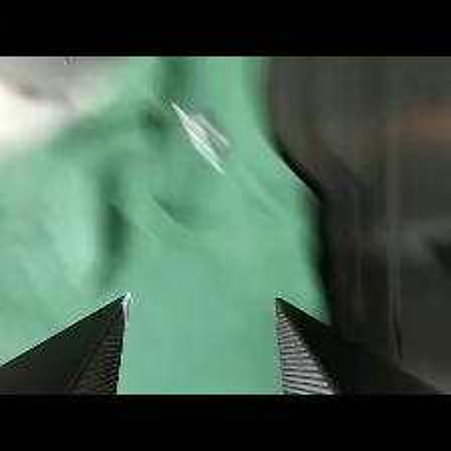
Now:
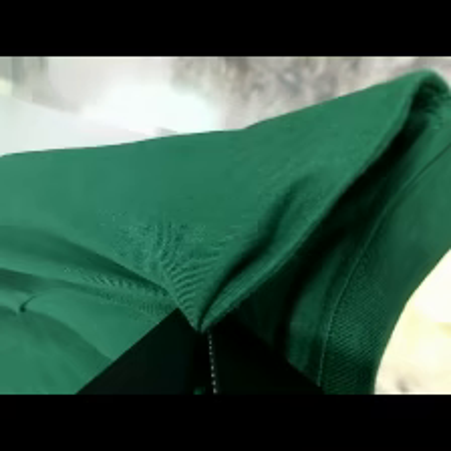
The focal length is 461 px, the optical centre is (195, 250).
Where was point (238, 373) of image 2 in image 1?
on the gripper
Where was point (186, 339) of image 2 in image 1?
on the gripper
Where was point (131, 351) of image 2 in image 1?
on the gripper
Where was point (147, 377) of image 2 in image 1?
on the gripper
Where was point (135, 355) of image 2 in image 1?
on the gripper
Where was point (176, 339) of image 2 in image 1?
on the gripper
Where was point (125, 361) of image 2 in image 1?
on the gripper
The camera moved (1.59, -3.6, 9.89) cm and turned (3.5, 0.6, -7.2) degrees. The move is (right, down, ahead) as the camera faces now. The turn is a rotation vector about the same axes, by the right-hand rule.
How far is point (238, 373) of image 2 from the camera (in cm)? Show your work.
Same point in image 1: it moves with the camera, so can't triangulate
Depth by eye ≈ 10.9 cm
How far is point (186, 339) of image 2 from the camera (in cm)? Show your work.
Same point in image 1: it moves with the camera, so can't triangulate
Depth by eye ≈ 12.9 cm
